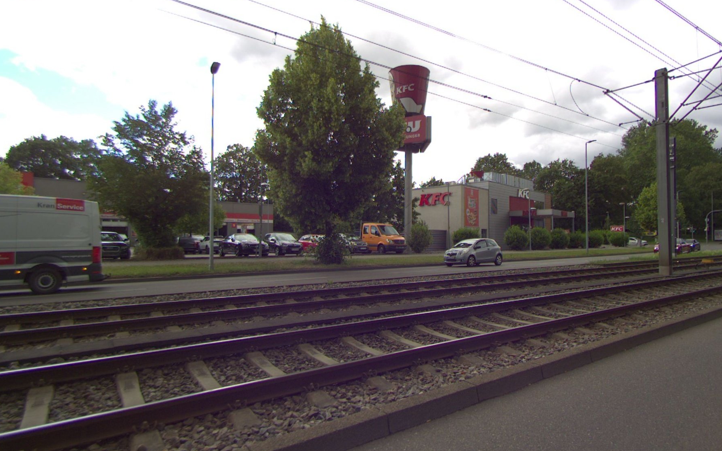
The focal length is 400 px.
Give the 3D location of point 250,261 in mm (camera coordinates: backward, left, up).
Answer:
(-18678, 5178, -1611)

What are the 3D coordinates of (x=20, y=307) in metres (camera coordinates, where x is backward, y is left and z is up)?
(-6.91, 5.87, -1.36)

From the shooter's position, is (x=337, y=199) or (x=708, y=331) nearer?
(x=708, y=331)

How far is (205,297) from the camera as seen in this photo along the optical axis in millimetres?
7940

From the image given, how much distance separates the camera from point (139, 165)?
65.9 ft

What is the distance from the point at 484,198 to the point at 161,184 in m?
35.6

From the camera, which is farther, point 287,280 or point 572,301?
point 287,280

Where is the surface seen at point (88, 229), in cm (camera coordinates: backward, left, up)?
(-1108, 754, -11)

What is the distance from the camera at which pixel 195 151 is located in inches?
899

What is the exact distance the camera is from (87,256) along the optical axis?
36.1 feet

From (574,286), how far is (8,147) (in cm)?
8536

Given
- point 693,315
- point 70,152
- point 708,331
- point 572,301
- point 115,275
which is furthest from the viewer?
point 70,152

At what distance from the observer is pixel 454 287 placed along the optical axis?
9.94m

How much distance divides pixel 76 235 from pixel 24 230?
1.09 metres

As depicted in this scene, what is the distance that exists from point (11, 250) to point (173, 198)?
11552 millimetres

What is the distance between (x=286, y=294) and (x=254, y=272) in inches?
311

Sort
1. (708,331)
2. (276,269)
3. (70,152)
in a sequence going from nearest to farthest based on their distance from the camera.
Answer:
(708,331)
(276,269)
(70,152)

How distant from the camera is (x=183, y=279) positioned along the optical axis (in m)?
13.6

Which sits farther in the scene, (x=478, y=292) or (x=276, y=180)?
(x=276, y=180)

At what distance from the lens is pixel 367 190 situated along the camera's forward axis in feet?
68.4

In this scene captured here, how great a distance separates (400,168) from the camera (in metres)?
36.9

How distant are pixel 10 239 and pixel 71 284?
1.69 m

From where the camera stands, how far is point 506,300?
7.77 m
